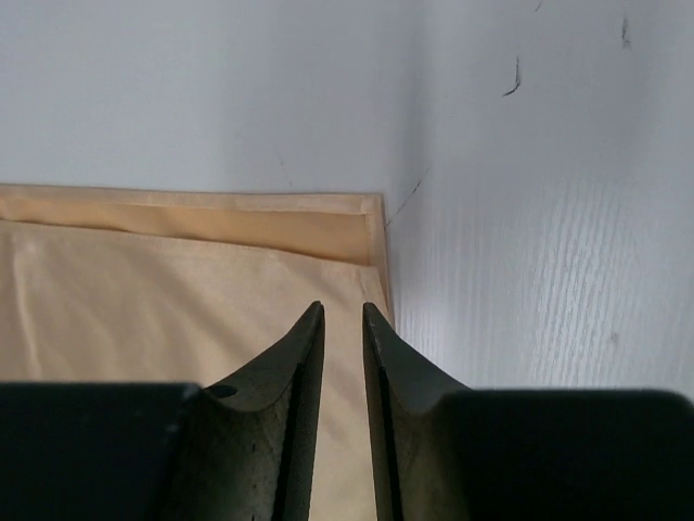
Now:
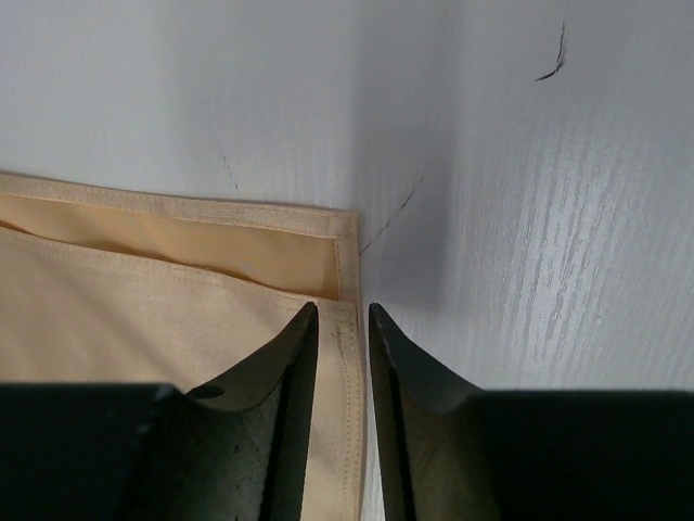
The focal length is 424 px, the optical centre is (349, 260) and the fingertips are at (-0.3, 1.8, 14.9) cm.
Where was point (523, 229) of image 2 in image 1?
[506, 217]
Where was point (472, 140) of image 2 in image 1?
[461, 141]
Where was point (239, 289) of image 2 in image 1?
[291, 261]
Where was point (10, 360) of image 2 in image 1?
[96, 344]
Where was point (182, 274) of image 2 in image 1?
[247, 253]
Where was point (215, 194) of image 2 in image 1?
[272, 189]
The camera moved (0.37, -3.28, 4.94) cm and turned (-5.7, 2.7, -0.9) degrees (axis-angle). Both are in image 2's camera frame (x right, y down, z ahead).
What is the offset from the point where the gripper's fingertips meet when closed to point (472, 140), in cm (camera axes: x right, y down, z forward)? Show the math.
Match in image 1: (461, 141)
Lens distortion: small
Without the rotation = (461, 141) rotated by (5.7, -2.7, 0.9) degrees = (445, 97)
Disparity in y = 97 - 140 = -43 px
Pixels from centre = 97 - 260 = -163 px
Depth = (focal length × move down - pixels from centre × move ahead) / disparity = (424 × (-3.28) - (-163) × 4.94) / (-43) = (-1390.72 - (-805.22)) / (-43) = -585.5 / (-43) = 13.6 cm
Right of the camera = (x - centre x) × depth / focal length = (472 - 349) × 13.6 / 424 = 3.9 cm
Down from the camera = (y - centre y) × depth / focal length = (140 - 260) × 13.6 / 424 = -3.8 cm
Offset = (right, down, depth) - fingertips = (3.9, -3.8, 13.6) - (-0.3, 1.8, 14.9) = (4.2, -5.6, -1.3) cm
Between the fingers? no
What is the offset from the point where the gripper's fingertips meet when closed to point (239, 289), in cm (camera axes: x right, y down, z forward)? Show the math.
Match in image 1: (291, 261)
Lens distortion: small
Without the rotation = (291, 261) rotated by (5.7, -2.7, 0.9) degrees = (270, 217)
Disparity in y = 217 - 289 = -72 px
Pixels from centre = 217 - 260 = -43 px
Depth = (focal length × move down - pixels from centre × move ahead) / disparity = (424 × (-3.28) - (-43) × 4.94) / (-72) = (-1390.72 - (-212.42)) / (-72) = -1178.3 / (-72) = 16.4 cm
Right of the camera = (x - centre x) × depth / focal length = (239 - 349) × 16.4 / 424 = -4.3 cm
Down from the camera = (y - centre y) × depth / focal length = (289 - 260) × 16.4 / 424 = 1.1 cm
Offset = (right, down, depth) - fingertips = (-4.3, 1.1, 16.4) - (-0.3, 1.8, 14.9) = (-4.0, -0.7, 1.5) cm
Between the fingers? maybe
